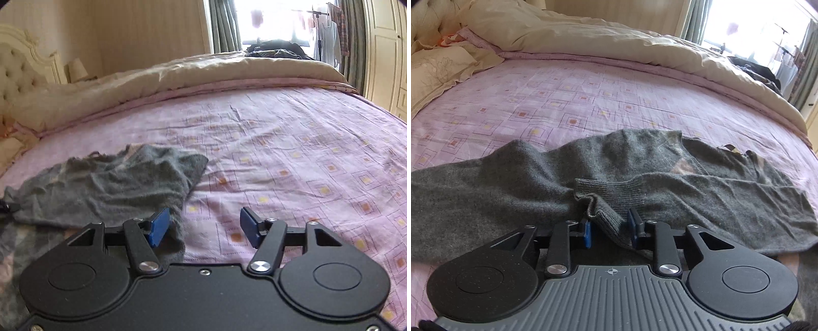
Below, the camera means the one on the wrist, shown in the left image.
range delta the sweater @ (114, 183) minus the spot at (226, 271): 186 mm
the spot at (115, 28) z distance from camera: 1658 mm
the sheet @ (305, 165) observed depth: 236 mm
